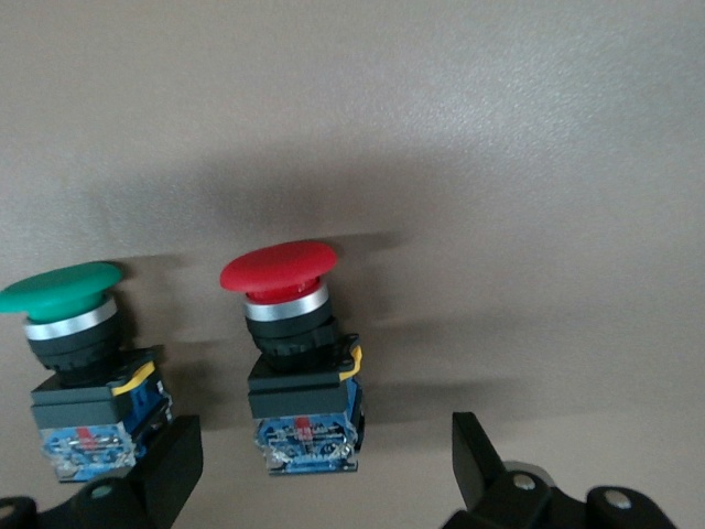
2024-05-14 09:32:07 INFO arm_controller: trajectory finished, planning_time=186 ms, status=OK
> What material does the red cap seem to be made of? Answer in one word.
Plastic
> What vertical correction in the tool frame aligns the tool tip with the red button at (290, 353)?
It's 32 millimeters up.
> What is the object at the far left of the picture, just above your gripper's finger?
A green mushroom-head push button
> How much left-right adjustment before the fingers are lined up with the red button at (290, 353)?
11 millimeters to the left, roughly.
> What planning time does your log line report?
186 ms
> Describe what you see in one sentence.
Two push-button switches, one with a green cap and one with a red cap, lie on a plain light grey surface, with my black gripper fingers showing at the bottom edge.
